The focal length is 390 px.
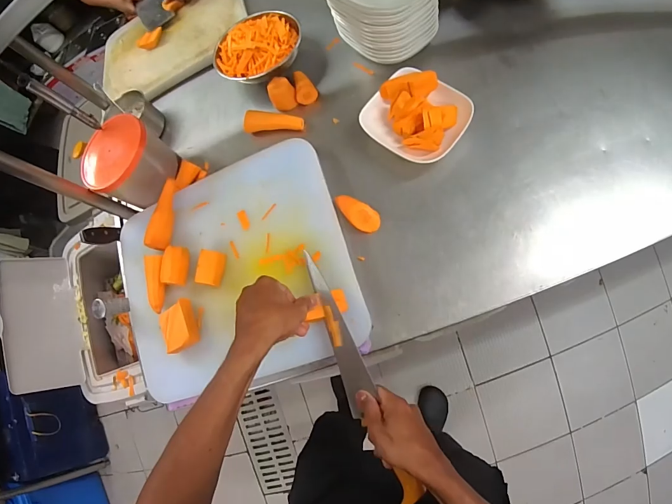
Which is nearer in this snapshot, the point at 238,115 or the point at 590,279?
the point at 238,115

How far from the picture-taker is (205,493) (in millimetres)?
315

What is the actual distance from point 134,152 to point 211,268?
22.9 centimetres

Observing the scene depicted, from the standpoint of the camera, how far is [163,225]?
0.601 meters

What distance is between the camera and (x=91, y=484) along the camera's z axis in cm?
140.9

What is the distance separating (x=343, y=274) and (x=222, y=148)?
35.1cm

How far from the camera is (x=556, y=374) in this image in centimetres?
119.0

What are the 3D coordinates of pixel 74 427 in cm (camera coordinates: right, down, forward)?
(-119.2, 75.5, 134.6)

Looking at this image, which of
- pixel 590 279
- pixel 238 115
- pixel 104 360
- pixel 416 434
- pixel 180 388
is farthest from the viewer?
pixel 590 279

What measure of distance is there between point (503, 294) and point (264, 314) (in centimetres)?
33.5

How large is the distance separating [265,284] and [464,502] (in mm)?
339

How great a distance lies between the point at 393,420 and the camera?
1.367 ft

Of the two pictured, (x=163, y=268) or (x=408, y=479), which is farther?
(x=163, y=268)

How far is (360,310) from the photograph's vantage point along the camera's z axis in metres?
0.541

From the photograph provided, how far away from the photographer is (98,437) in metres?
1.508

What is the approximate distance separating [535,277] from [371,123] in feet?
1.116

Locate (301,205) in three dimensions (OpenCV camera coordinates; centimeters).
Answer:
(-5.1, -6.9, 57.9)

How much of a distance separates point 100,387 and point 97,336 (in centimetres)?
18.9

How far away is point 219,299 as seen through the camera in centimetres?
58.0

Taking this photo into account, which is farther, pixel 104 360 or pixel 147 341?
pixel 104 360

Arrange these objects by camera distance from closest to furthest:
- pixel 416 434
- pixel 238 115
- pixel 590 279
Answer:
pixel 416 434 < pixel 238 115 < pixel 590 279

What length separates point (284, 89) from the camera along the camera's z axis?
628mm

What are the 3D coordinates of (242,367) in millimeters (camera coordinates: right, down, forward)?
(-96, 117, 382)
